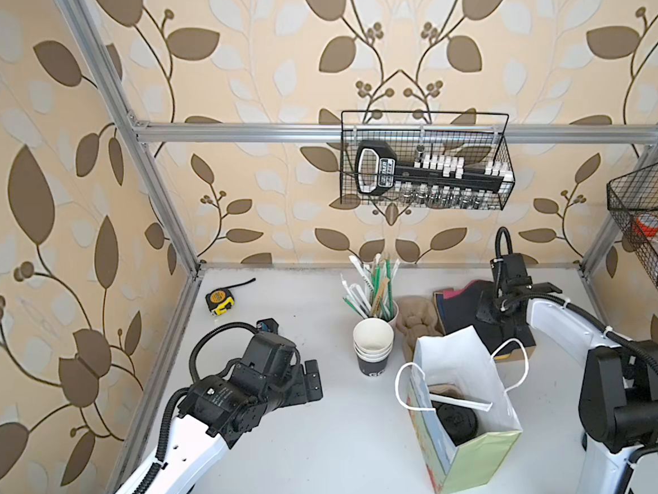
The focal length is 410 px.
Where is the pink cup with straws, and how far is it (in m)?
(377, 299), 0.931 m
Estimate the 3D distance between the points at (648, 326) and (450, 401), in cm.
58.8
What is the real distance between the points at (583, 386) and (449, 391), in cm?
36.5
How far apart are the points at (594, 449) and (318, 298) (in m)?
0.568
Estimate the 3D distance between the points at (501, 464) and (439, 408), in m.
0.146
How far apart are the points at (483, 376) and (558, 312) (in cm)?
18.0
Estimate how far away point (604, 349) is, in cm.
55.4
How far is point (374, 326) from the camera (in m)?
0.917
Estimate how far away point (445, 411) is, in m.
0.797
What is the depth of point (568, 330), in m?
0.615
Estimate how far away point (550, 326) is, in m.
0.659
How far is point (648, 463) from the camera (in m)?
0.862
